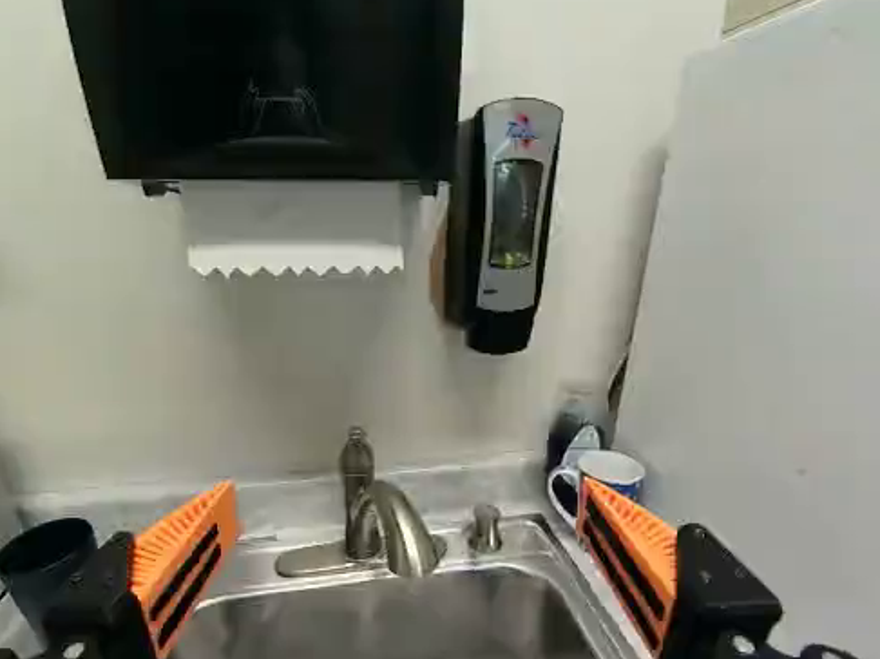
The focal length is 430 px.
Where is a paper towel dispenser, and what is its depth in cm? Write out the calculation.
Pixel: (248, 58)
Edge pixels: (76, 61), (459, 61)
Apparent span = 459 - 76 = 383 px
Actual span ≈ 28.5 cm
Depth = focal length × actual span / apparent span = 430 × 28.5 / 383 = 32.0 cm
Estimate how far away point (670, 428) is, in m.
0.577
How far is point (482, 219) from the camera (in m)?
0.519
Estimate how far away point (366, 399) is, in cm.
68.7
